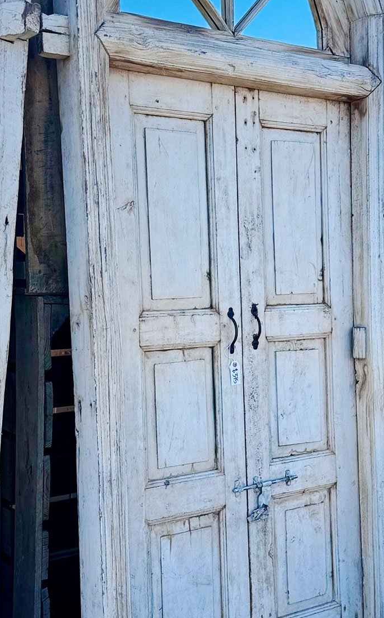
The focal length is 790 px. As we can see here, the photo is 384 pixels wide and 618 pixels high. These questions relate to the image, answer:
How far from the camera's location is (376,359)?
3621 millimetres

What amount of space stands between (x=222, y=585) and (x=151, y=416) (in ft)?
2.57

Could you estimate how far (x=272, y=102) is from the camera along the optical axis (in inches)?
134

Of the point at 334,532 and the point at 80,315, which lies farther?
the point at 334,532

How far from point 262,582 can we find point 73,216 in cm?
172

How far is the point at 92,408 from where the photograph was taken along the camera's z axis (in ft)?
9.35

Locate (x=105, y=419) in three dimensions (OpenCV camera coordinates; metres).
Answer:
(-0.31, 0.40, 2.84)

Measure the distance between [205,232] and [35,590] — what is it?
1588mm

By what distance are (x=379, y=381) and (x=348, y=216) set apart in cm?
78

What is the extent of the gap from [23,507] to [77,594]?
0.54 metres

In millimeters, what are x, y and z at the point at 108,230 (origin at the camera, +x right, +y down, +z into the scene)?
(-305, -286, 2866)

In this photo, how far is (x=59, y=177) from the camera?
316 centimetres

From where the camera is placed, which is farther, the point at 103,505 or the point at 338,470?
the point at 338,470

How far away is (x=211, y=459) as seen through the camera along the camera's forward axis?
323 cm

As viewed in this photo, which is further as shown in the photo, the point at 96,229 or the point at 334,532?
the point at 334,532

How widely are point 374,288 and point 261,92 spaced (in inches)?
40.8

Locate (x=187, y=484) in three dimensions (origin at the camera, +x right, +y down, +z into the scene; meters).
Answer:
(-0.02, 0.70, 3.14)

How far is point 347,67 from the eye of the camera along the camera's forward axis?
3.52 m

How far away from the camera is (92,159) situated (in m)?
2.83

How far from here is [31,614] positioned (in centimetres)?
319

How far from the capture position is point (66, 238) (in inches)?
123
